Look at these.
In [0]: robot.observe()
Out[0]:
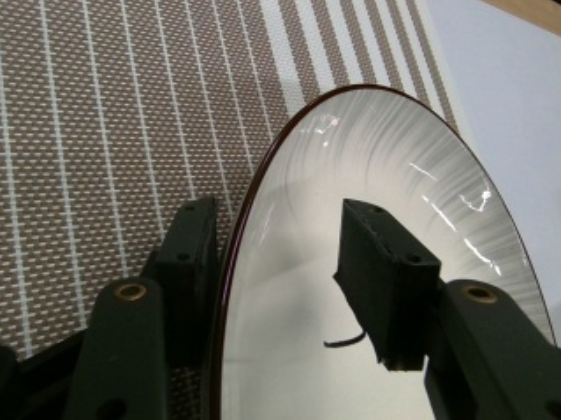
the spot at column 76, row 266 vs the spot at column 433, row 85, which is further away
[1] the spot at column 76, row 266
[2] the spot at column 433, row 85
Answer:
2
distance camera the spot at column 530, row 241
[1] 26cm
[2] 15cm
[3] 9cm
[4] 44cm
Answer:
1
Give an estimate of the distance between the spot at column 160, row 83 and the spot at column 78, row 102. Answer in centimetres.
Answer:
3cm
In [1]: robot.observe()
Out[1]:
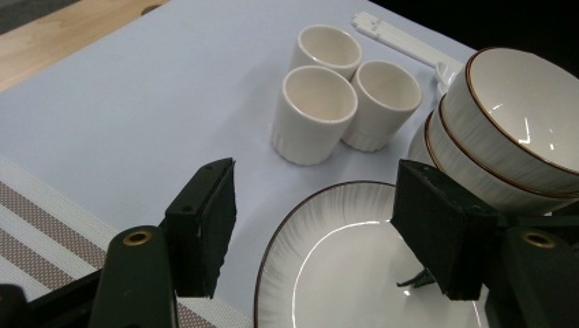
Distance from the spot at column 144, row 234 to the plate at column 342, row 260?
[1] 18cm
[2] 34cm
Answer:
1
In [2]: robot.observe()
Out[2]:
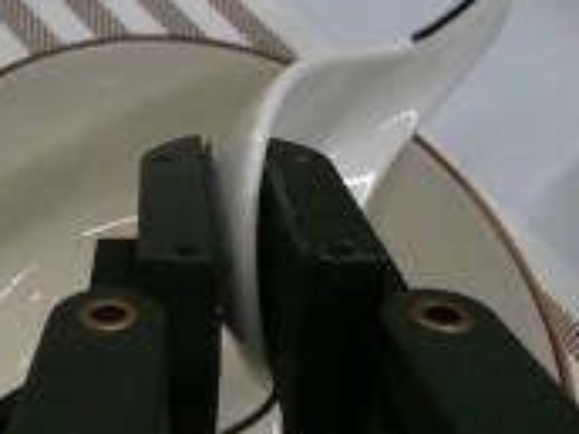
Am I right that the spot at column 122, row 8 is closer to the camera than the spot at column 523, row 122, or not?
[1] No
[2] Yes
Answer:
2
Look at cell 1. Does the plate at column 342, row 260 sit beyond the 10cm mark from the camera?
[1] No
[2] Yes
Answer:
2
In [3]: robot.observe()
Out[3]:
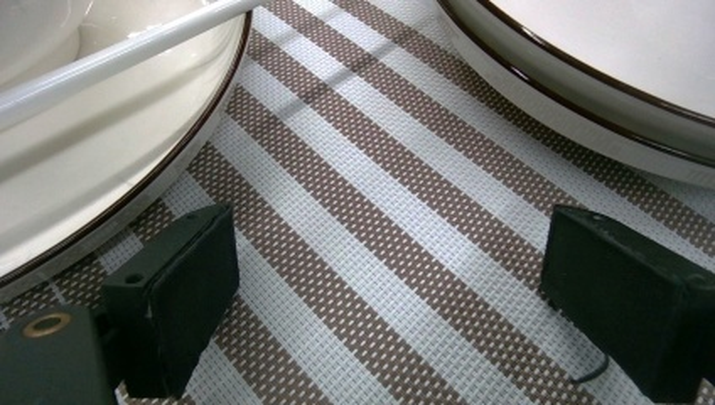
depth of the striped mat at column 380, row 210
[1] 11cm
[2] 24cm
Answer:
1
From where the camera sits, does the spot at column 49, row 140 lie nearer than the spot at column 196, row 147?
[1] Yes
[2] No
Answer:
2
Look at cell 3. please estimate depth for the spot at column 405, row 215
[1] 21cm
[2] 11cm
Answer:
2
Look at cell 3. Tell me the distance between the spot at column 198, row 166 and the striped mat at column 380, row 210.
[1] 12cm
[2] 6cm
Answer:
2
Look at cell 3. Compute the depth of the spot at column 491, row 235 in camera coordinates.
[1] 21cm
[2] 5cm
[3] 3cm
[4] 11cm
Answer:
4
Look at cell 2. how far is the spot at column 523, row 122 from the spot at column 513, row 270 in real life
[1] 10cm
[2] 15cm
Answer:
2
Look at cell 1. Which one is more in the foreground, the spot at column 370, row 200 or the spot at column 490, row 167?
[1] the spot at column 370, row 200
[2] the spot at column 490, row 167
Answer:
2
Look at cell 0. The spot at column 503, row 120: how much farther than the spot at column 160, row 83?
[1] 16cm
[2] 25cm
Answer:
1
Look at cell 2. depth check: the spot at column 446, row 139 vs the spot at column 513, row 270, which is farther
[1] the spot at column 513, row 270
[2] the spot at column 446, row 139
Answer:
2
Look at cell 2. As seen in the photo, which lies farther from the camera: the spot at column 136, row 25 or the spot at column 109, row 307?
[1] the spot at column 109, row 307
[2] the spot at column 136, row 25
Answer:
2
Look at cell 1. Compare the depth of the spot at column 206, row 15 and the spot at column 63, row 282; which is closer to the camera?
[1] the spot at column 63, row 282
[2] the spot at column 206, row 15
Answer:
1
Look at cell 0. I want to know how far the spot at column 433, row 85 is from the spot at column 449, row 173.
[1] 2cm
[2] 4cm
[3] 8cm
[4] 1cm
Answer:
3
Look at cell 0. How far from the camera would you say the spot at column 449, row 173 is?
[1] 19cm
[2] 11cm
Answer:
1
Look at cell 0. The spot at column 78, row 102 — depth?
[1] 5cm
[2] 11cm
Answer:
2
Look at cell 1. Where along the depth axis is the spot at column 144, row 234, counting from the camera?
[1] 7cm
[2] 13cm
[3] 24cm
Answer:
1
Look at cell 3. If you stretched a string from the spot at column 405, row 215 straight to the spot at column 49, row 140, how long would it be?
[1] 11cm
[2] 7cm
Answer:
1
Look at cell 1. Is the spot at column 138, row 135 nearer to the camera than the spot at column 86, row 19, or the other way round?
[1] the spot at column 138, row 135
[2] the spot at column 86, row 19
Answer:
1
